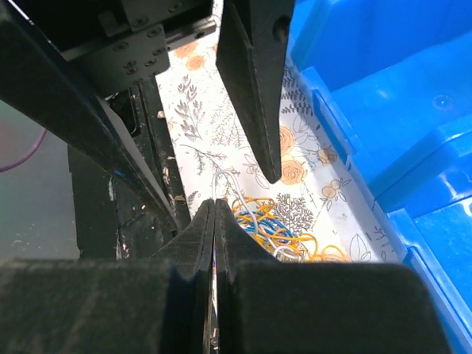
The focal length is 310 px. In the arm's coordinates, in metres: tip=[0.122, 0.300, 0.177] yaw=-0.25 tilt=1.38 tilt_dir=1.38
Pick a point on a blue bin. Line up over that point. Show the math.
Blue bin: pixel (381, 40)
Where the gripper would land: (273, 268)
Gap right in the picture ≈ 0.129 m
Gap up in the picture ≈ 0.192 m
Picture right, in the arm's axes = (cos(yaw), sin(yaw)) = (cos(-0.25), sin(-0.25)) = (0.969, -0.247)
Picture up, in the arm's axes = (-sin(yaw), cos(yaw)) = (0.247, 0.969)
Move = gap right · picture right + gap up · picture up = 0.129 · (0.969, -0.247) + 0.192 · (0.247, 0.969) = (0.172, 0.154) m
Target = tip + move = (0.122, 0.300) + (0.172, 0.154) = (0.294, 0.454) m
Distance to move = √(0.172² + 0.154²) = 0.231 m
Already lined up (within 0.02 m)? 0.231 ≥ 0.02, so no
